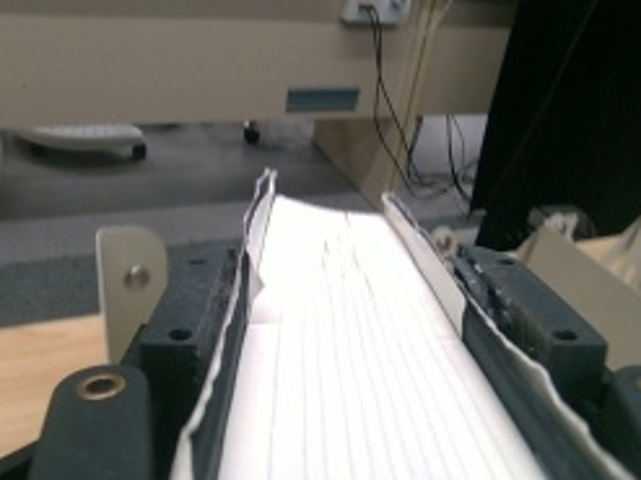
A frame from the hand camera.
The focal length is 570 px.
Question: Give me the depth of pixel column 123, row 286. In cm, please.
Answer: Its depth is about 20.1 centimeters.

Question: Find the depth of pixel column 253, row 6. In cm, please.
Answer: 139.0 centimeters.

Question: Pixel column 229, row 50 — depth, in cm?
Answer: Around 142.5 centimeters.

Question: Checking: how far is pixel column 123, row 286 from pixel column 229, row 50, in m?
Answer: It's about 1.329 meters.

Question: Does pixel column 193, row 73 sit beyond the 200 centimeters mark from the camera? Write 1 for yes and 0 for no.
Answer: 0

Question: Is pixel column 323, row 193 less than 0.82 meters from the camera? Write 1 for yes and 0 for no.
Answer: 0

